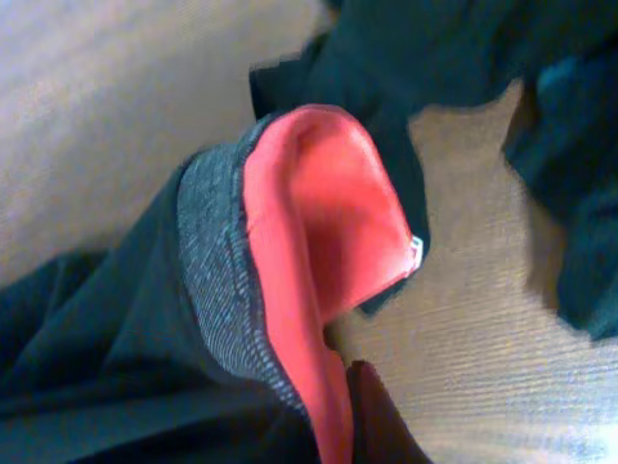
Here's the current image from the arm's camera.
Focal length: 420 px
whether the spot at pixel (195, 65) is farther from the viewer than the spot at pixel (27, 27)
Format: JSON
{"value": false}
i need the depth for the spot at pixel (523, 289)
[centimetres] Format: JSON
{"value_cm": 18.2}
Estimate how far the spot at pixel (195, 65) lies from the spot at pixel (511, 145) in the physical scene. [centimetres] Format: JSON
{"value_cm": 19.6}
What is the distance between the camera and the spot at pixel (527, 49), in centimetres? Format: JSON
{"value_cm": 17.0}
